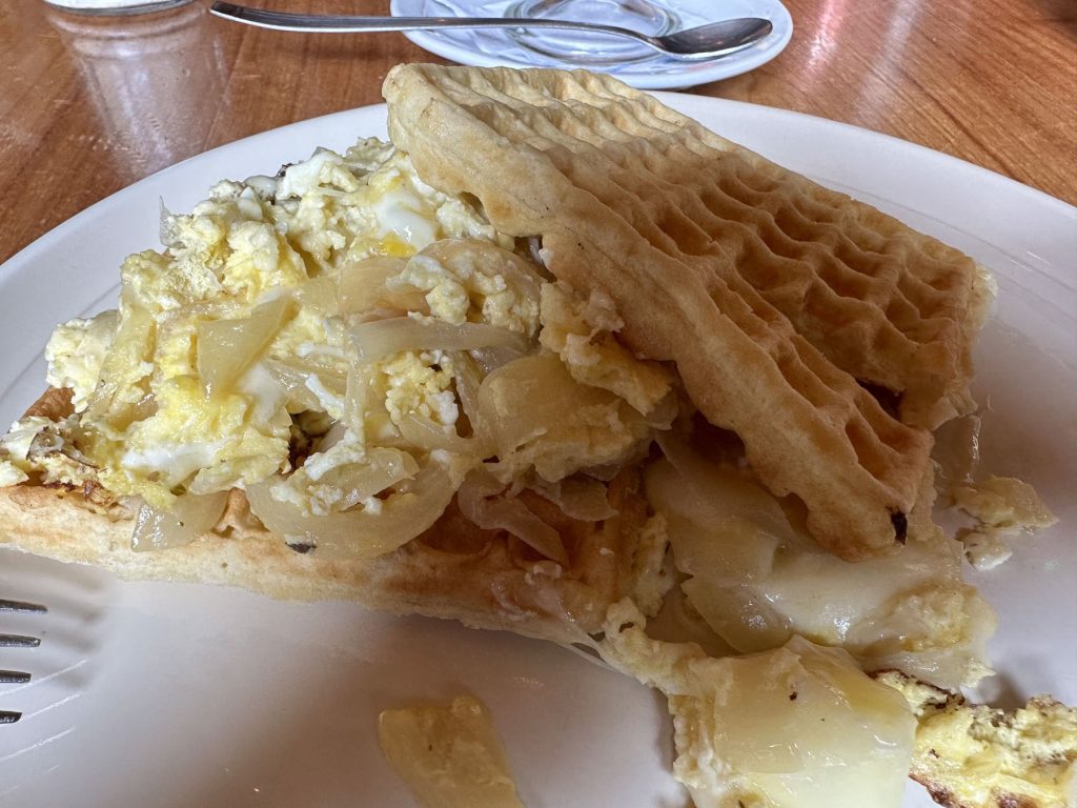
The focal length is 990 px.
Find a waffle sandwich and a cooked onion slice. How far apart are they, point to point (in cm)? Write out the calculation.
Waffle sandwich: pixel (722, 277), depth ≈ 17.0 cm
Cooked onion slice: pixel (365, 524), depth ≈ 16.8 cm
Gap in the image plane ≈ 7.4 cm
Depth gap = 17.0 - 16.8 = 0.2 cm
Distance = √(gap in the image plane² + depth gap²) = √(7.4² + 0.2²) = 7.4 cm
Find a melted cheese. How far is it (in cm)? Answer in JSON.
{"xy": [812, 581], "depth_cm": 16.5}
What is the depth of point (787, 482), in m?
0.160
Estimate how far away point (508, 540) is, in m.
0.178
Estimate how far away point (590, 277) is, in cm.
16.7
